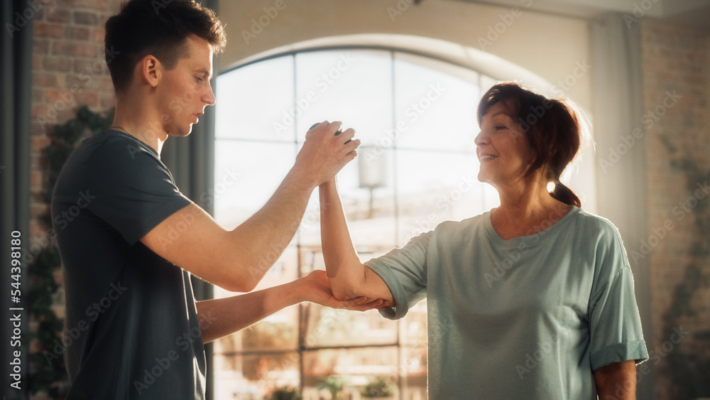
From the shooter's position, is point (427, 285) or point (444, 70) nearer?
point (427, 285)

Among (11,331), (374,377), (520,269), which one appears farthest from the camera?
(374,377)

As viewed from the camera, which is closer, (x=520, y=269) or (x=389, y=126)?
(x=520, y=269)

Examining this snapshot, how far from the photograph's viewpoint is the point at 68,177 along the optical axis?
1189mm

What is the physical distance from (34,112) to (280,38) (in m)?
1.79

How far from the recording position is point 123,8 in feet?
4.62

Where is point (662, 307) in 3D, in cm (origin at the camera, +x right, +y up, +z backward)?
(275, -96, -509)

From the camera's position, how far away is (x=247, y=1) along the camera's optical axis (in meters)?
4.16

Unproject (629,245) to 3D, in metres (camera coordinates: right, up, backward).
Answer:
(2.40, -0.40, -4.97)

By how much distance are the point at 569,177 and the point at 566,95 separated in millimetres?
3747

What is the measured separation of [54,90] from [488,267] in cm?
292

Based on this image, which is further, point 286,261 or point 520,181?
point 286,261

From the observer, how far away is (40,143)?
3324 millimetres

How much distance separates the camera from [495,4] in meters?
5.02

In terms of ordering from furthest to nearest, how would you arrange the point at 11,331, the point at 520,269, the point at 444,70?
the point at 444,70, the point at 11,331, the point at 520,269

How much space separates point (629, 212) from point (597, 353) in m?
4.04

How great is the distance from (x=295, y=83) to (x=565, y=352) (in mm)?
3750

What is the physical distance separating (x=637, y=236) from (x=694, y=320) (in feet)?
3.38

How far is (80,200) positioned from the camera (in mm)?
1156

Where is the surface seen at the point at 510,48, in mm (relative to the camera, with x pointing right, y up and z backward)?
(1385, 1350, -5086)

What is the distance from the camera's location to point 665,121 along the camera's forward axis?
17.3 ft

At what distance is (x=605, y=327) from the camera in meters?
1.40

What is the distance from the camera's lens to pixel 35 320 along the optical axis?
3213 mm
